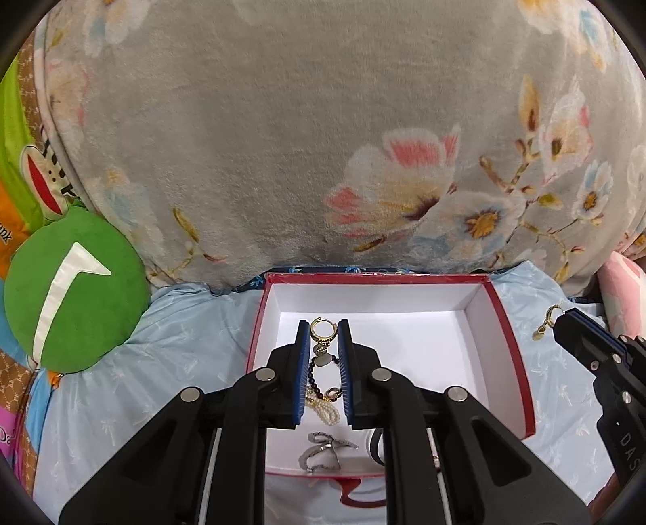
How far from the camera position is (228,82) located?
20.1 cm

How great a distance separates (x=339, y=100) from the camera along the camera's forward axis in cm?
22.1

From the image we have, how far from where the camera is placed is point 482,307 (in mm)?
326

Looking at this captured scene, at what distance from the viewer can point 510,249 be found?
41.1 centimetres

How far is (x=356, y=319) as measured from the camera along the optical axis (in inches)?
14.87

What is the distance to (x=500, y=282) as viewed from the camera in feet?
1.322

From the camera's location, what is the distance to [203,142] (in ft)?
0.832

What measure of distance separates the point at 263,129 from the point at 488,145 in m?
0.288

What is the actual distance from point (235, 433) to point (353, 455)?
0.876 ft

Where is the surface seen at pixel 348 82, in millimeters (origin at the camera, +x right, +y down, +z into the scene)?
(26, -183, 205)

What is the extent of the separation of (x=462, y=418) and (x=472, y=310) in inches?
14.54

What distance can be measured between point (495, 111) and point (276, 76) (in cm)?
26.3

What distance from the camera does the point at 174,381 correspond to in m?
0.299

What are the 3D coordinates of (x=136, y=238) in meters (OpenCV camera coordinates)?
(-0.352, -0.045, 0.371)

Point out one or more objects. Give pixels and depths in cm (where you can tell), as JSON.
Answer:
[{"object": "small white pearl strand", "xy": [325, 412]}, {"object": "round green cushion", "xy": [77, 290]}, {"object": "dangling charm", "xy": [321, 327]}, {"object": "dark beaded strand", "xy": [313, 374]}, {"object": "pale blue patterned bedsheet", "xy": [182, 343], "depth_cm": 34.7}, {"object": "grey floral plush blanket", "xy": [283, 141], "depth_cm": 25.9}]

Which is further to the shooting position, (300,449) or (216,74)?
(300,449)

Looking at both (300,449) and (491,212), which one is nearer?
(300,449)

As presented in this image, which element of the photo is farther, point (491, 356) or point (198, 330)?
point (198, 330)
